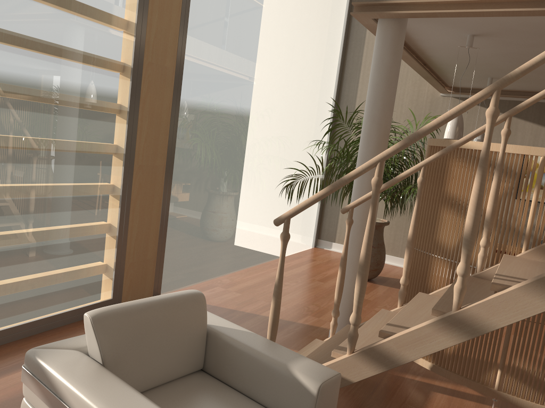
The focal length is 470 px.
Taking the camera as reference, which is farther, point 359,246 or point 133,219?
point 133,219

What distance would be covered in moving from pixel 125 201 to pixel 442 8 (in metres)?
2.61

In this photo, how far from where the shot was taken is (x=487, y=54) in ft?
13.6

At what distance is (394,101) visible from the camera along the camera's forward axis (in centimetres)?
331

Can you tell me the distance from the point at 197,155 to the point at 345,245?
1818mm

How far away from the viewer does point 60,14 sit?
293 centimetres

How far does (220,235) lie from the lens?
16.1 ft

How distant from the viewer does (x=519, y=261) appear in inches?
99.3

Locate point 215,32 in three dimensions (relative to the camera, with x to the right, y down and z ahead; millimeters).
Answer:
(-517, -1556, 4266)

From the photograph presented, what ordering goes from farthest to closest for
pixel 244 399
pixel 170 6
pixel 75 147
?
pixel 170 6 → pixel 75 147 → pixel 244 399

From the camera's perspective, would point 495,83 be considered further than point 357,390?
No

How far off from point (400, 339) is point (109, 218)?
7.80 ft

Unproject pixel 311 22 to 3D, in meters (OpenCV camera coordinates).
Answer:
(0.48, -2.25, 5.84)

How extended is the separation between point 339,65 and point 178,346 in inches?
220

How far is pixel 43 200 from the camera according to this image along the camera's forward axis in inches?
120

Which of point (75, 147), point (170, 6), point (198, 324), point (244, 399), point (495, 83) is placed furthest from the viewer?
point (170, 6)

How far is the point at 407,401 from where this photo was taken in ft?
9.56

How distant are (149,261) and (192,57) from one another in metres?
1.80

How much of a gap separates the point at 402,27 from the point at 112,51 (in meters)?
2.02

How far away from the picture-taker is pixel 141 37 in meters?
3.51

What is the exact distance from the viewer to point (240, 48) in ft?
15.2

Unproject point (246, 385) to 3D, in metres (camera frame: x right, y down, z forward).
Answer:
(-0.11, 0.78, 2.02)

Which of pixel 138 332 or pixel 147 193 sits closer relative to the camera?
pixel 138 332
